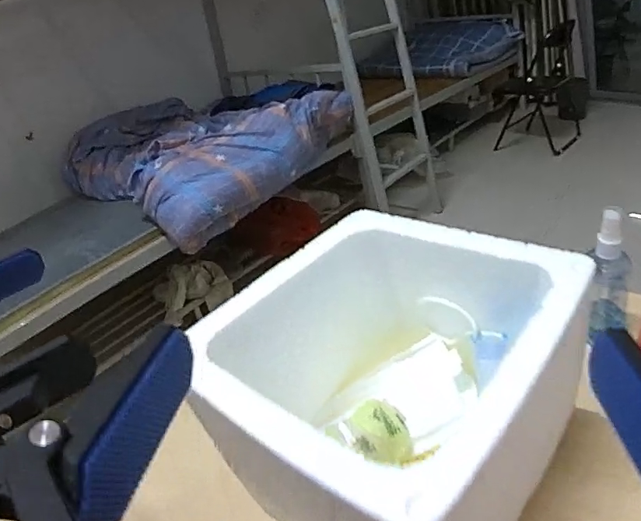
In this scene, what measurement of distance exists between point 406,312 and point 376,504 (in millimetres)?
193

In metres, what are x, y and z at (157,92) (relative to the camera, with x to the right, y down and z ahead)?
(-0.866, -0.831, 2.260)

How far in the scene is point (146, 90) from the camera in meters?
2.216

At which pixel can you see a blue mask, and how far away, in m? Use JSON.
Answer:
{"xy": [493, 347], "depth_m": 0.254}

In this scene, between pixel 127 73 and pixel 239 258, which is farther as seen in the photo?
pixel 127 73

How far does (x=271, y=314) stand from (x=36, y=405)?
0.171 m

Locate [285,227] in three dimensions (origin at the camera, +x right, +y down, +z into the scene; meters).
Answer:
(-0.140, -0.129, 1.922)

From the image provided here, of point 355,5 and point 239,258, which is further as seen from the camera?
point 355,5

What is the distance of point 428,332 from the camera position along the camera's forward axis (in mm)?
329

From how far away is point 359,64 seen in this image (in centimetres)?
312.1

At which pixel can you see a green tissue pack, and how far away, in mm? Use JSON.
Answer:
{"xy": [378, 431], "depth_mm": 266}

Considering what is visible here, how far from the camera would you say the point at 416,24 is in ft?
10.879

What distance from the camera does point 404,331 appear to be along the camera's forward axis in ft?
1.121

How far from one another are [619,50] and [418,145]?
2.122 metres

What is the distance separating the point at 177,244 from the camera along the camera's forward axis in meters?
1.421

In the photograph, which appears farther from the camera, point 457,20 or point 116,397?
point 457,20

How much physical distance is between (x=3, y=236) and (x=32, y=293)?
2.560 ft

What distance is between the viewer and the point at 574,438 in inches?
12.04

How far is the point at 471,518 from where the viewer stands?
164mm

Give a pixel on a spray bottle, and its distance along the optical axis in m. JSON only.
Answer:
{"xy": [609, 278], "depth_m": 0.346}
